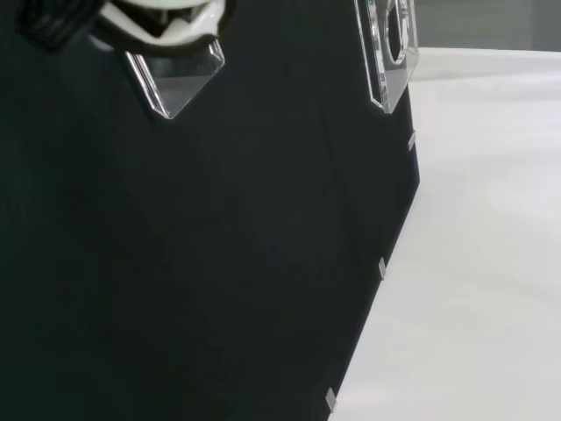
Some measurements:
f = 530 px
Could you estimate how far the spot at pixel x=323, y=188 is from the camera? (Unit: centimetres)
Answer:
71.2 centimeters
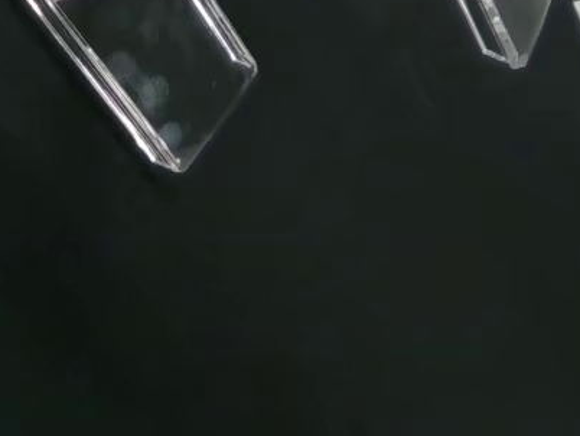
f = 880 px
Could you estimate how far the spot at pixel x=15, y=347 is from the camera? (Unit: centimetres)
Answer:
35.6 centimeters
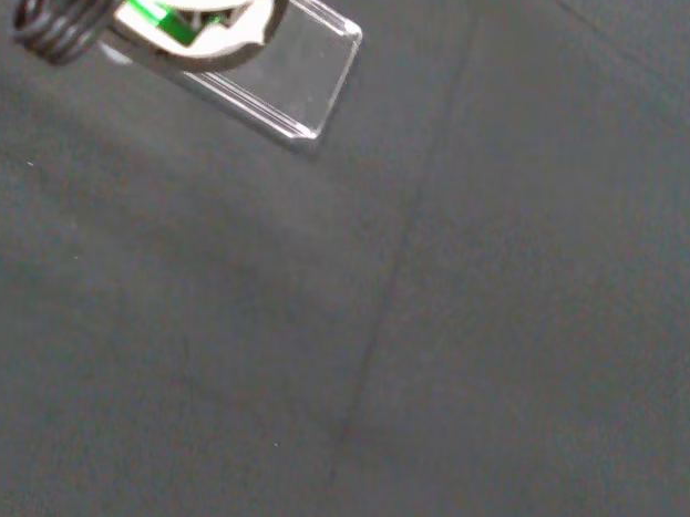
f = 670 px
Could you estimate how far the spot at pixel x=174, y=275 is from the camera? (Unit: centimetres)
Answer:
31.8 centimeters
